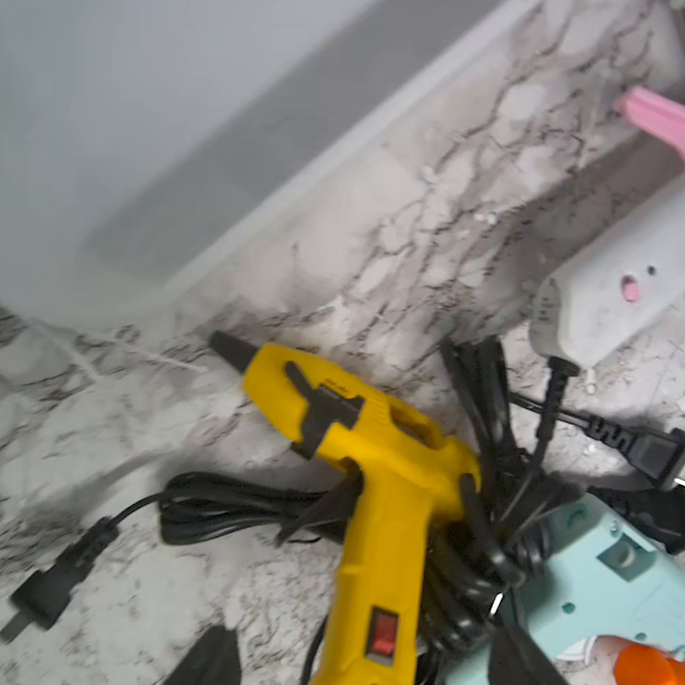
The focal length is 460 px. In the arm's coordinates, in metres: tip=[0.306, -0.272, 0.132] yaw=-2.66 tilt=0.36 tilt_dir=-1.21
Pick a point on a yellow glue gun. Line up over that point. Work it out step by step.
Yellow glue gun: pixel (342, 421)
Going straight down, the gripper lands at: (344, 497)
Error right in the picture ~ 0.000 m
Error up in the picture ~ 0.028 m
Picture right, in the arm's axes = (cos(yaw), sin(yaw)) = (cos(-2.66), sin(-2.66)) = (-0.886, -0.463)
Picture up, in the arm's axes = (-sin(yaw), cos(yaw)) = (0.463, -0.886)
Move = error right * picture right + error up * picture up = 0.000 * (-0.886, -0.463) + 0.028 * (0.463, -0.886) = (0.013, -0.025) m
Goal = tip + move = (0.306, -0.272) + (0.013, -0.025) = (0.319, -0.297) m
Length of the move = sqrt(0.013**2 + (-0.025)**2) = 0.028 m
Lined up to begin with (within 0.02 m)? 0.028 >= 0.02, so no
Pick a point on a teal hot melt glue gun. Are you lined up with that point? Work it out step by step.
Teal hot melt glue gun: pixel (610, 585)
Going straight down, the gripper lands at: (344, 497)
Error right in the picture ~ 0.111 m
Error up in the picture ~ -0.039 m
Picture right, in the arm's axes = (cos(yaw), sin(yaw)) = (cos(-2.66), sin(-2.66)) = (-0.886, -0.463)
Picture up, in the arm's axes = (-sin(yaw), cos(yaw)) = (0.463, -0.886)
Move = error right * picture right + error up * picture up = 0.111 * (-0.886, -0.463) + (-0.039) * (0.463, -0.886) = (-0.116, -0.017) m
Goal = tip + move = (0.306, -0.272) + (-0.116, -0.017) = (0.190, -0.289) m
Length of the move = sqrt((-0.116)**2 + (-0.017)**2) = 0.117 m
Lined up (within 0.02 m)? 0.117 >= 0.02, so no
